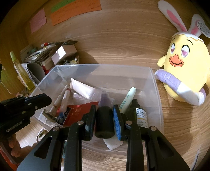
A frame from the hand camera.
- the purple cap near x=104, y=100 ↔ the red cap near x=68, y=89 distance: 13.2 cm
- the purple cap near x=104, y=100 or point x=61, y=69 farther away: Point x=61, y=69
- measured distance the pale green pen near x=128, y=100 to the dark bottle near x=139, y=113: 5.2 cm
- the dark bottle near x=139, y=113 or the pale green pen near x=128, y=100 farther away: The pale green pen
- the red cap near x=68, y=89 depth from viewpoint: 21.7 cm
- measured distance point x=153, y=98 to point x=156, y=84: 2.4 cm
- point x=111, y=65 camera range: 16.8 cm
